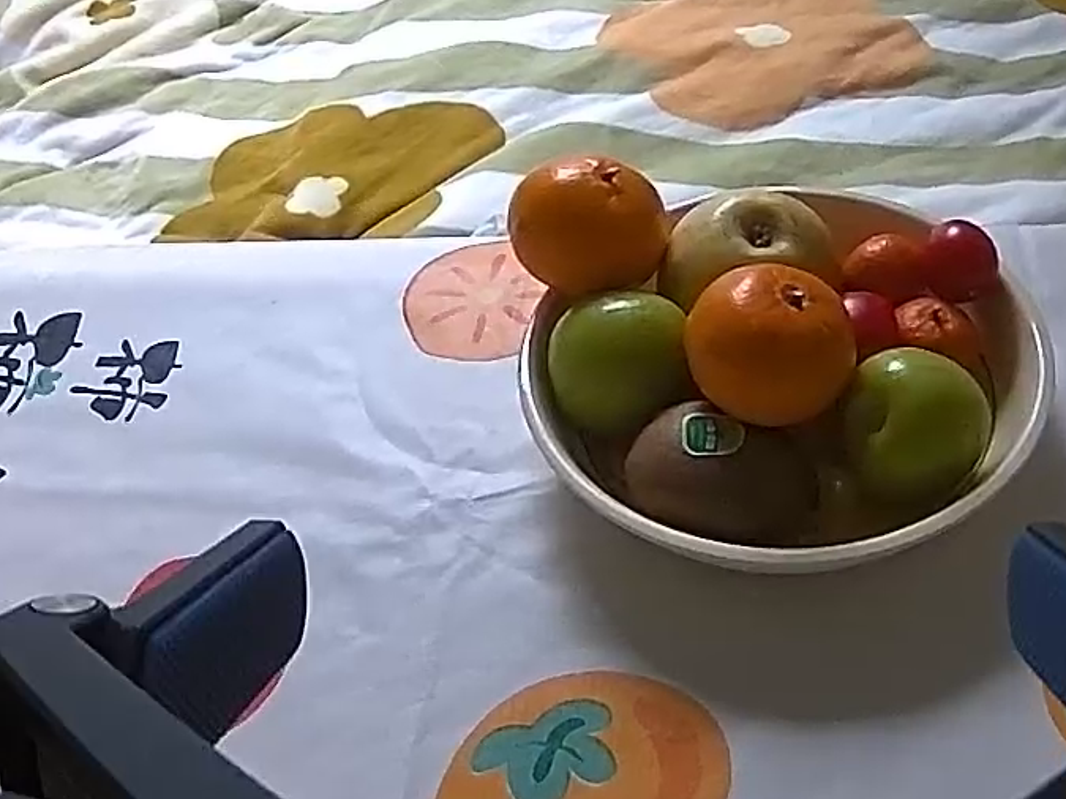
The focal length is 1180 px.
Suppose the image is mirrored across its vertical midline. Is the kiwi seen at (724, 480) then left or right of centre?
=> left
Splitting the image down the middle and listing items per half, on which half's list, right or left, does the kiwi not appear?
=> left
